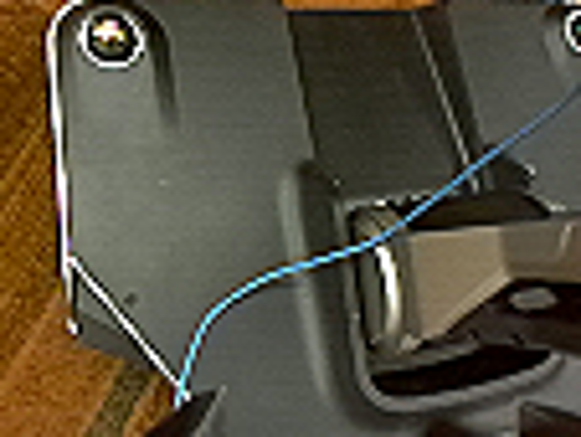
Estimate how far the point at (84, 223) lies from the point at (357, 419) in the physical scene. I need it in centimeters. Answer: 28.9
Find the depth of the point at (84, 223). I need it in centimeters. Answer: 39.6
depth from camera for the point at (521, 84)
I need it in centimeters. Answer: 52.8
